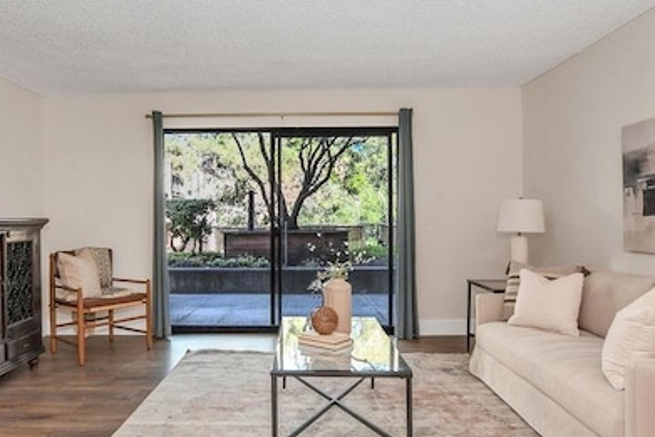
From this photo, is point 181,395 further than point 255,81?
No

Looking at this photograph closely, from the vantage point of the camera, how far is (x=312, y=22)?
3.80 m

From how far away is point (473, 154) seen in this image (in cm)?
597

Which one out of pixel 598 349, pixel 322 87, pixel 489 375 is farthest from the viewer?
pixel 322 87

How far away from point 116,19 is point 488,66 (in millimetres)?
3147

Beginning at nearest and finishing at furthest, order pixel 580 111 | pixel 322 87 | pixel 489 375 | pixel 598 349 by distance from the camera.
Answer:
pixel 598 349 < pixel 489 375 < pixel 580 111 < pixel 322 87

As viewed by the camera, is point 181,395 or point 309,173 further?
point 309,173

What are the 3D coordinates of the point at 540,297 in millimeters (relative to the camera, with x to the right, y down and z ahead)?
(1414, 529, 3976)

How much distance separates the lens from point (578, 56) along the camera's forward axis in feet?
15.8

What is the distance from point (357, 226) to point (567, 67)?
95.5 inches

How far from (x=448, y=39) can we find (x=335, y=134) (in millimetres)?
1910

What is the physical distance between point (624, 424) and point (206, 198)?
4521 mm

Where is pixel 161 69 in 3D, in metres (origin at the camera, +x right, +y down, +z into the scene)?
(-1.46, -1.30, 4.85)

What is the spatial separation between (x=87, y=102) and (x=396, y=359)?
176 inches

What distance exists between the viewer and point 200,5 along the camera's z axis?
11.3 ft

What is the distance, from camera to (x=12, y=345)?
4.10 metres

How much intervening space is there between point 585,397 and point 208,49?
3381 millimetres

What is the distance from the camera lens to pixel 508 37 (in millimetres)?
4293

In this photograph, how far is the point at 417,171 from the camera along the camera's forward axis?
19.4 feet

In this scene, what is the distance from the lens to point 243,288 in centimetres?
615

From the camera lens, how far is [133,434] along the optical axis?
120 inches

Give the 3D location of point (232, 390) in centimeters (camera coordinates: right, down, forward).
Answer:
(-67, 119, 388)

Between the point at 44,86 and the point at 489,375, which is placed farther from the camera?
the point at 44,86
